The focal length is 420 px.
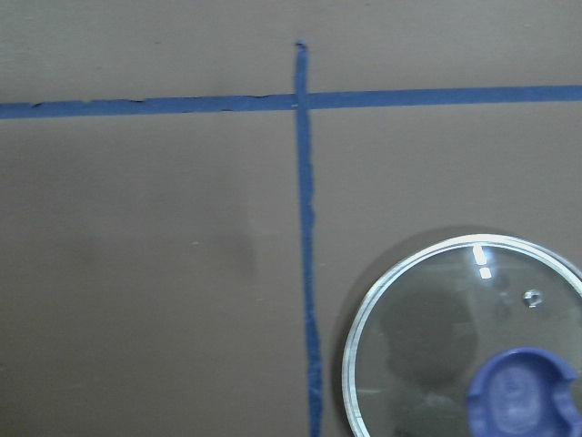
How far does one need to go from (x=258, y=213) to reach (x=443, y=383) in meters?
0.158

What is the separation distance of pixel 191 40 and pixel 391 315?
212mm

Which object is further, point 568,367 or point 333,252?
point 333,252

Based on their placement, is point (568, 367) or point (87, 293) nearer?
point (568, 367)

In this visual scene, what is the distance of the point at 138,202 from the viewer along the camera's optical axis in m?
0.264

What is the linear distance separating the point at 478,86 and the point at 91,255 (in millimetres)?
265

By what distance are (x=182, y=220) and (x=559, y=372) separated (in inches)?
8.78

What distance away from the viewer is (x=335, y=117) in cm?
26.5

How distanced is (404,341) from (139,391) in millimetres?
169

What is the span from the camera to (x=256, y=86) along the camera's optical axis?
0.867 ft

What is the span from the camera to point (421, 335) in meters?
0.265

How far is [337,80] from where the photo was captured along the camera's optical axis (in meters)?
0.265

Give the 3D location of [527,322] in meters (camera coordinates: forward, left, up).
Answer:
(0.266, -0.149, -0.064)

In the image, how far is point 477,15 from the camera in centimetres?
26.5

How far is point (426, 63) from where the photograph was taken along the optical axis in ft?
0.871

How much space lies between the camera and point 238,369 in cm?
26.6

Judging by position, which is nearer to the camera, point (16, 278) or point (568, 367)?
point (568, 367)

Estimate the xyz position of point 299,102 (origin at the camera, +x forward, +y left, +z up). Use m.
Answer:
(0.265, -0.005, 0.074)

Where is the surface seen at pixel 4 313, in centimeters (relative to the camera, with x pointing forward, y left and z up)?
(26.3, 18.0, -5.8)

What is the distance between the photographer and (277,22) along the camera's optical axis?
0.264 meters

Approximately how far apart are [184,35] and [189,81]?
29mm
